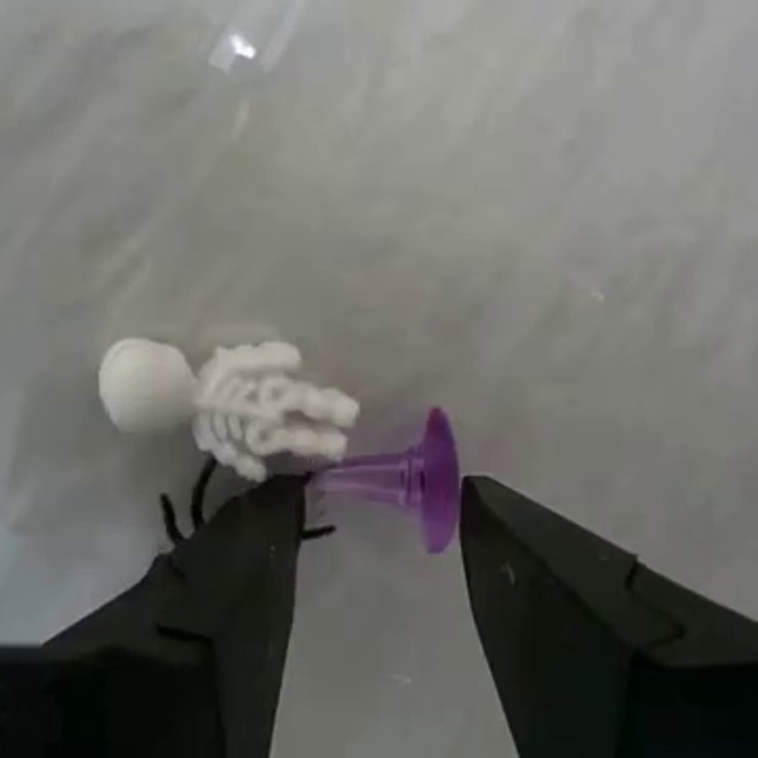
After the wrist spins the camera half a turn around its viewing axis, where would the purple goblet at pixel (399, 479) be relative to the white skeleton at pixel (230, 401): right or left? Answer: Left
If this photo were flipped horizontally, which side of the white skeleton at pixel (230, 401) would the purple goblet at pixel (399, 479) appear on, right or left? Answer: Left
